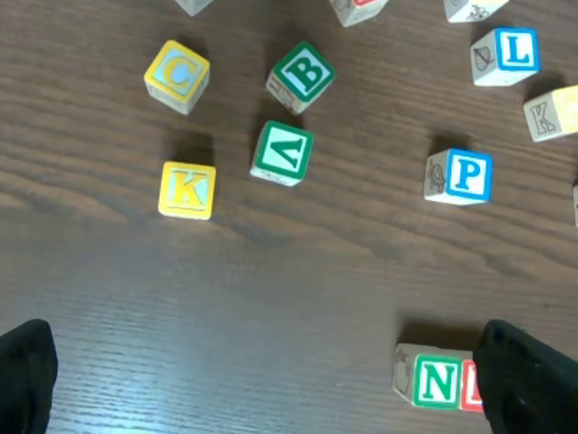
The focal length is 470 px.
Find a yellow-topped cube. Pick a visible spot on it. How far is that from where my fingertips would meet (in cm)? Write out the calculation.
Where the fingertips would meet: at (257, 348), depth ≈ 9.5 cm
Yellow-topped cube: at (187, 187), depth ≈ 26.9 cm
Ahead = object depth - fingertip depth = 26.9 - 9.5 = 17.4 cm
Right of the fingertips ≈ -4.2 cm
Down from the fingertips ≈ -3.1 cm
Total distance = √(ahead² + right² + down²) = √(17.4² + (-4.2)² + (-3.1)²) = 18.2 cm
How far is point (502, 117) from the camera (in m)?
0.33
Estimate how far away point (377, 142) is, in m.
0.32
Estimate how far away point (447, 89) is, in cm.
33.0
